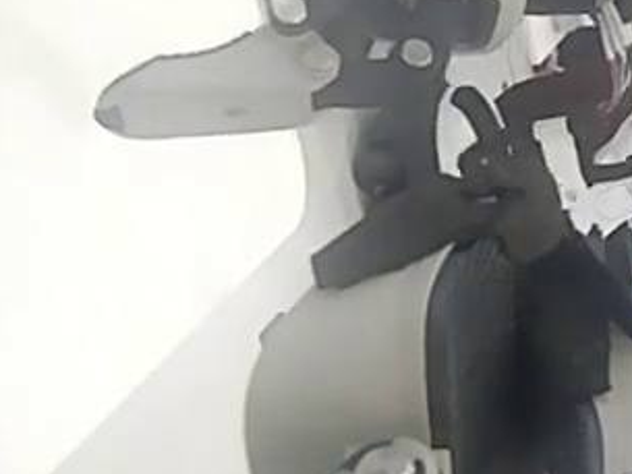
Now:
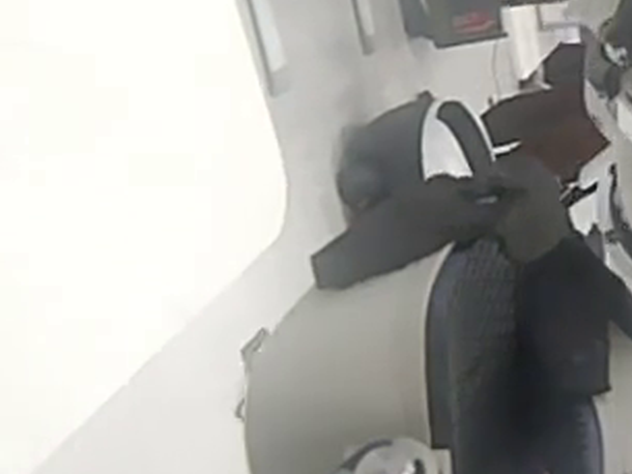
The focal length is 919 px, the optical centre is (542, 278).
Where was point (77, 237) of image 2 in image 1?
[110, 235]
